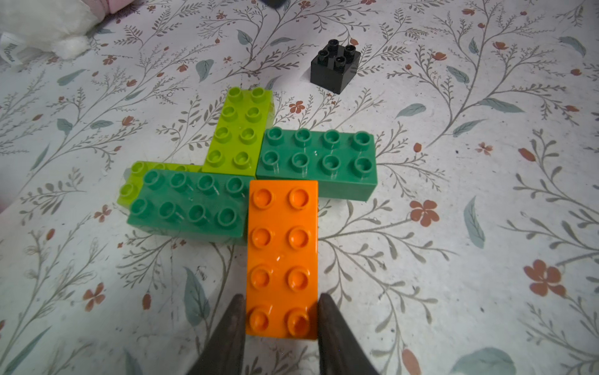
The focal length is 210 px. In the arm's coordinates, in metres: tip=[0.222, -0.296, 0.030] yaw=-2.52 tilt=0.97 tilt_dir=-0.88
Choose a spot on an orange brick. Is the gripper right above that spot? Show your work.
Orange brick: pixel (281, 247)
Where the gripper would land: (285, 303)
Offset right in the picture ≈ 0.000 m
Offset up in the picture ≈ 0.019 m
Picture right, in the arm's axes = (cos(yaw), sin(yaw)) = (cos(-2.52), sin(-2.52)) = (-0.813, -0.582)
Picture up, in the arm's axes = (-sin(yaw), cos(yaw)) = (0.582, -0.813)
Move = offset right * picture right + offset up * picture up = 0.000 * (-0.813, -0.582) + 0.019 * (0.582, -0.813) = (0.011, -0.015) m
Target = tip + move = (0.222, -0.296) + (0.011, -0.015) = (0.233, -0.311) m
Distance to move = sqrt(0.011^2 + (-0.015)^2) = 0.019 m
Lined up (within 0.02 m)? 0.019 < 0.02, so yes
